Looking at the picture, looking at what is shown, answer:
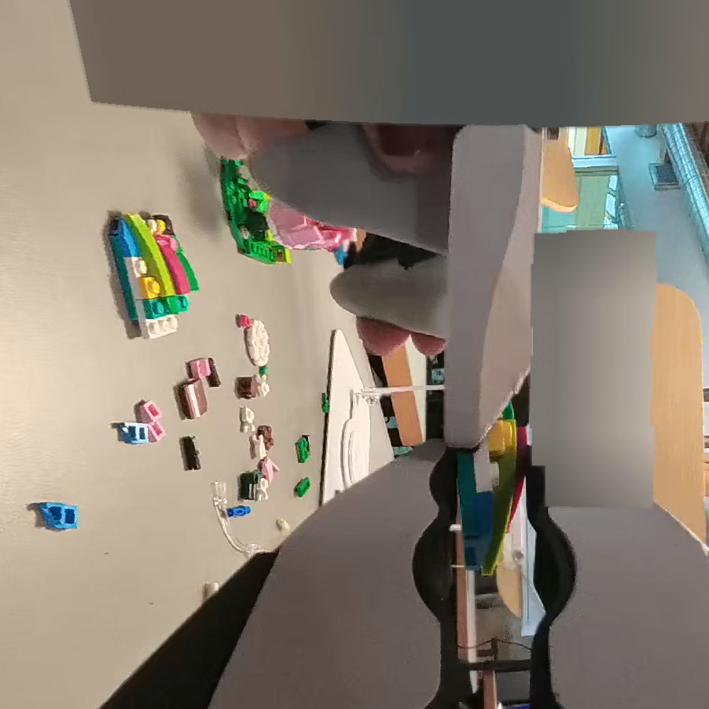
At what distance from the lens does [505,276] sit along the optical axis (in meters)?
0.113

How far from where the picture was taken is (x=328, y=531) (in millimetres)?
99

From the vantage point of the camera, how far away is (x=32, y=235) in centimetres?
24.6

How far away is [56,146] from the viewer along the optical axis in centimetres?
26.7

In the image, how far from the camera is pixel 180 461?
31.7 centimetres

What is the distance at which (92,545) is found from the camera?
0.805ft

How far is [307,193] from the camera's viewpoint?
0.454ft
